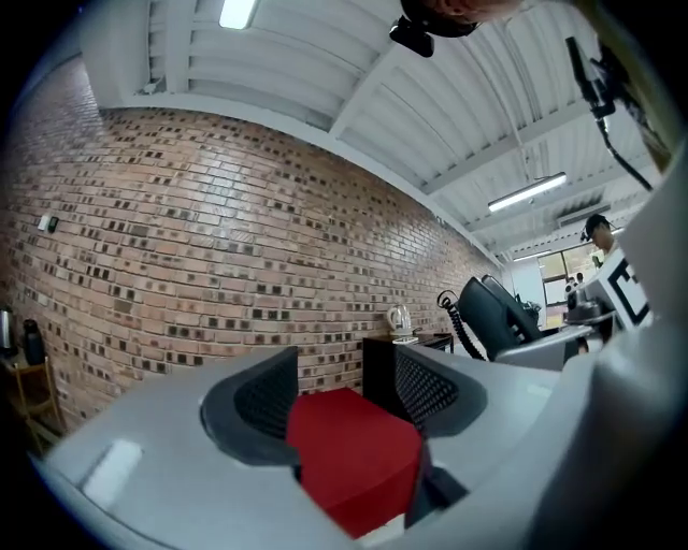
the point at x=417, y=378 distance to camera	6.4 centimetres
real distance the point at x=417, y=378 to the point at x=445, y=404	2.0 centimetres
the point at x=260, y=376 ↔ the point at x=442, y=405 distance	7.1 centimetres
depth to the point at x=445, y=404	4.5 centimetres
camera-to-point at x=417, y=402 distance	6.2 centimetres
